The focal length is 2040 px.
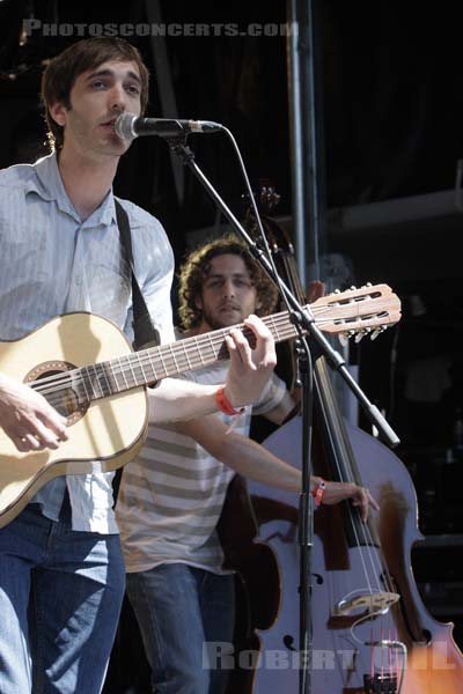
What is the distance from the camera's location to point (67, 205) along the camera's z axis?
16.6 feet

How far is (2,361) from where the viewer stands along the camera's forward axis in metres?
4.71

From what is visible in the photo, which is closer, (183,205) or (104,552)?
(104,552)

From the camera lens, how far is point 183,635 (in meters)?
5.92

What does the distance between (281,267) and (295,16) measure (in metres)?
1.29

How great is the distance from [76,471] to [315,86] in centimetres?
307

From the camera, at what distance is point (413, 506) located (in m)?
6.34

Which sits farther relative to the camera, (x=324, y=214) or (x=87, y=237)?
(x=324, y=214)

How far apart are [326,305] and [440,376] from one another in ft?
13.6

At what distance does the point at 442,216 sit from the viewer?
829 centimetres

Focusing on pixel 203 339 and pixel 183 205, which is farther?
pixel 183 205

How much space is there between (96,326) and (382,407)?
4.04 m

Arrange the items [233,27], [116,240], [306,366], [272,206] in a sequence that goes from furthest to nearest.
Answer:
[233,27] → [272,206] → [116,240] → [306,366]

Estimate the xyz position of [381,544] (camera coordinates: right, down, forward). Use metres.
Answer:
(0.45, 0.60, 6.15)

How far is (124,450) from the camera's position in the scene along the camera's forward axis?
15.5 feet

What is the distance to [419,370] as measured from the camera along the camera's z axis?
9.10m

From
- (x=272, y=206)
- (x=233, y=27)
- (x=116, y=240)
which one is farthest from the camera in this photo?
(x=233, y=27)

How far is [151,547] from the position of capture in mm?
6127

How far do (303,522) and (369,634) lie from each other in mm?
1564

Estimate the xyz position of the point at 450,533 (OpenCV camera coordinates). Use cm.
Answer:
(85, 72, 789)

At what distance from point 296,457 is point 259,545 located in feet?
1.16

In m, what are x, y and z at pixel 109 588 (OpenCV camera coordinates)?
(-0.29, 0.57, 4.83)

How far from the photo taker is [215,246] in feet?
23.4
